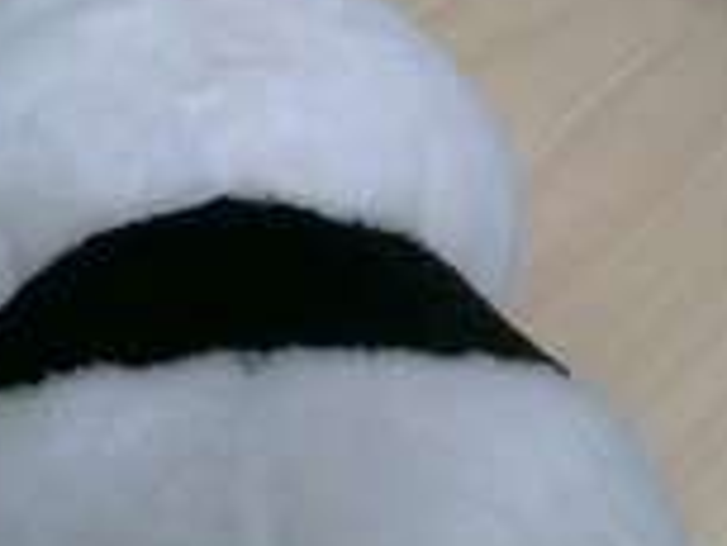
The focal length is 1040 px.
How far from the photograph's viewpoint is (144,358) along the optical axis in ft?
0.47

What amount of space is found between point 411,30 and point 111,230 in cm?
8.3

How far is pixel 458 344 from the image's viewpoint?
15.9 cm

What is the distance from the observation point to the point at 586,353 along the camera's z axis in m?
0.29

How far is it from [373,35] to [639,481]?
3.84 inches

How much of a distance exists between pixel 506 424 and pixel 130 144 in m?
0.08

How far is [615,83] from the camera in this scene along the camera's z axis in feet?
1.15

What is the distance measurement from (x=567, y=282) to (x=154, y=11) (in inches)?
6.13

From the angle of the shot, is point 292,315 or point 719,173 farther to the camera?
point 719,173

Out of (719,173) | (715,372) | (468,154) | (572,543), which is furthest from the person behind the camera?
(719,173)

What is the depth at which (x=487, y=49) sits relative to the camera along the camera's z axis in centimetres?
35.4

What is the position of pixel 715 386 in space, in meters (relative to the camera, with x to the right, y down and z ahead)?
(0.093, 0.031, 0.286)

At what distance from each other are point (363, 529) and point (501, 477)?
2.3cm

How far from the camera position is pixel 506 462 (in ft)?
0.46

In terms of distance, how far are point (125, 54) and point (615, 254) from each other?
0.573 feet

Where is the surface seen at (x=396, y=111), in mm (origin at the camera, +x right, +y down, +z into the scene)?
(5, -29, 193)

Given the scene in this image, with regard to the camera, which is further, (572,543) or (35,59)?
(35,59)

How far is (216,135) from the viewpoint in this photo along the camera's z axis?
0.570 ft

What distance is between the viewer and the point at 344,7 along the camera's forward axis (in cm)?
20.7

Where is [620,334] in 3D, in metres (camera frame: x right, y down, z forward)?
(0.069, 0.018, 0.293)

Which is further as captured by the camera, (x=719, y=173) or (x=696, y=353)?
(x=719, y=173)

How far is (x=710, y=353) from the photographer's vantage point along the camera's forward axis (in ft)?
0.96

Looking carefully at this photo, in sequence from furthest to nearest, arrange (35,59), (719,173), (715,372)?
(719,173) > (715,372) > (35,59)
